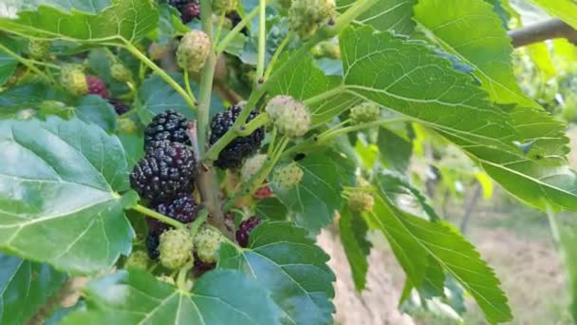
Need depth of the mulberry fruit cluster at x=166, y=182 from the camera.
30.0 centimeters

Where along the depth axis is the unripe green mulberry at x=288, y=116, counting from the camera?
28.1 centimeters

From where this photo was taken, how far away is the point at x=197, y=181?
31.8 centimeters

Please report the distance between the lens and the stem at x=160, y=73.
31.9 centimeters

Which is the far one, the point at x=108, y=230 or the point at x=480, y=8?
the point at x=480, y=8

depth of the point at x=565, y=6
32.8 centimeters

